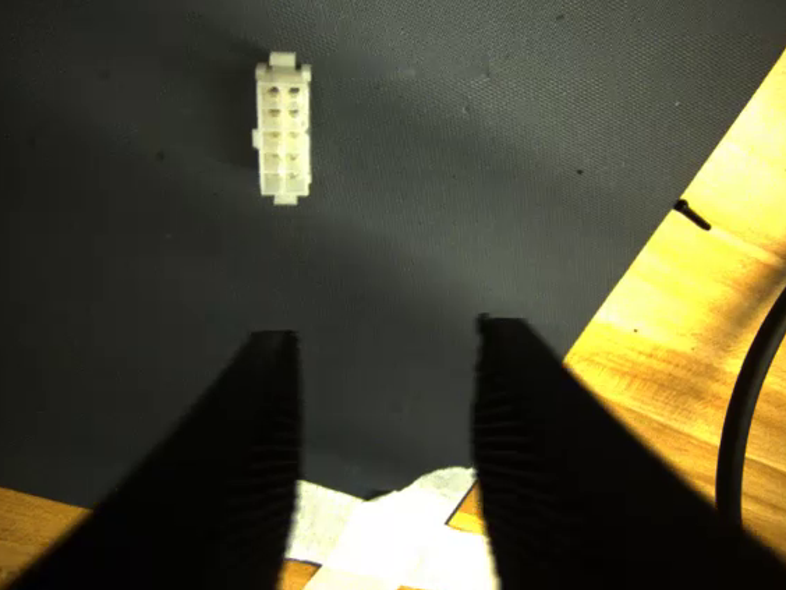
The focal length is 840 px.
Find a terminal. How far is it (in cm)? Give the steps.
Position in the image: (283, 127)
Endpoints: (254, 128), (310, 128)
Size in pixels = 310 - 254 = 56 px
True size ≈ 1.1 cm
Distance from the camera = focal length · true size / size in pixels = 840 · 1.1 / 56 = 16.5 cm
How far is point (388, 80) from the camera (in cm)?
17.7
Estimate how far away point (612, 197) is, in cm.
19.5
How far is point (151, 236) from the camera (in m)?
0.189
